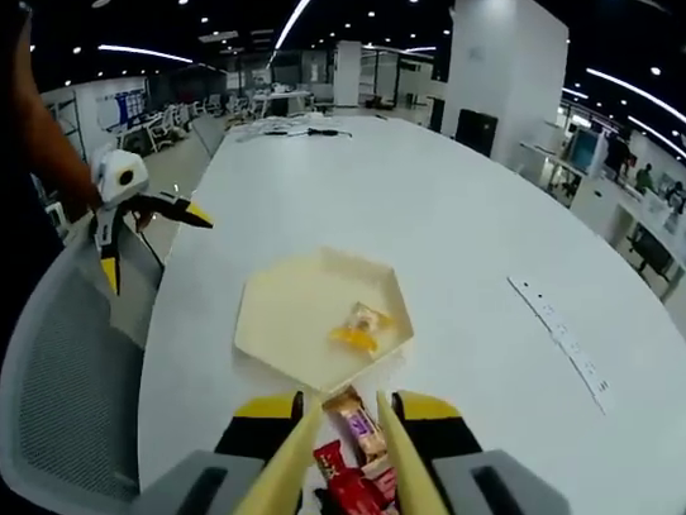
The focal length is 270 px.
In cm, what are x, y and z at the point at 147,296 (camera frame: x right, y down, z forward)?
(-33.0, 5.9, 35.8)

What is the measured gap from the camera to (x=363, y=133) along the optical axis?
121.1 centimetres

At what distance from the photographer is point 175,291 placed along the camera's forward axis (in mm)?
360

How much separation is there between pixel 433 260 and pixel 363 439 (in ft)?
1.033

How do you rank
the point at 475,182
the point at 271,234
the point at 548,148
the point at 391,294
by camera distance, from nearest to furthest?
the point at 391,294
the point at 271,234
the point at 475,182
the point at 548,148

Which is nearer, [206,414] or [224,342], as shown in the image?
[206,414]

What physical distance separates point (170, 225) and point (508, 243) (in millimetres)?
2654

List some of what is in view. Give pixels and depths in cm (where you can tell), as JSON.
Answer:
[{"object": "grey mesh chair", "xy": [63, 389]}, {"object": "cream hexagonal tray", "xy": [282, 315], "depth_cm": 33.0}, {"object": "long white power strip", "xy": [563, 339], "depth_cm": 29.3}]

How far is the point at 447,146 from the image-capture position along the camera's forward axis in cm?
114.8

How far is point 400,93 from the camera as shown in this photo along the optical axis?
547.2 centimetres

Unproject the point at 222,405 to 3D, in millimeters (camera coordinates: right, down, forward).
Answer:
(-131, 155, 231)

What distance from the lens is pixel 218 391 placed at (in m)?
0.244

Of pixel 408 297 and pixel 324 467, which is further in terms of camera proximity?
pixel 408 297

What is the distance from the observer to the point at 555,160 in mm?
1662

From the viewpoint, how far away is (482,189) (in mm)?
722

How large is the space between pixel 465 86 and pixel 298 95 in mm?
3595

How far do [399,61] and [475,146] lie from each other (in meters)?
4.436

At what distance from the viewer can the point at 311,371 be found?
0.268 meters
